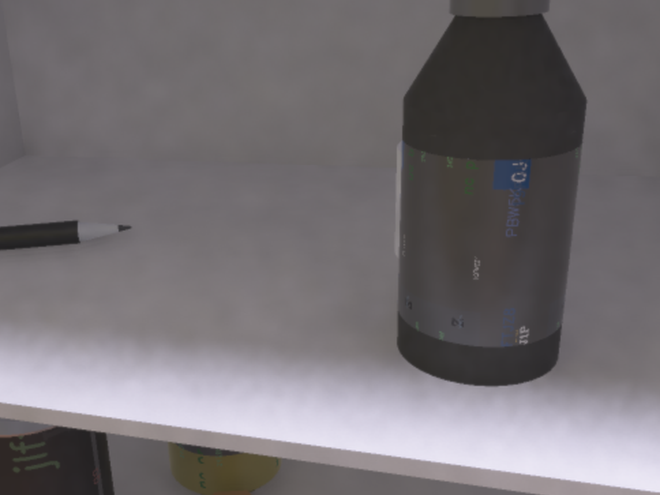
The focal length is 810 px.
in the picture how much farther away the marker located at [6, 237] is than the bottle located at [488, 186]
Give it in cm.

about 13.8 cm

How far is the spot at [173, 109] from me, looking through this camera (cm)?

about 53.5 cm

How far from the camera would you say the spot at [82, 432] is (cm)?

about 34.6 cm

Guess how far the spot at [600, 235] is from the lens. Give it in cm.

about 40.7 cm

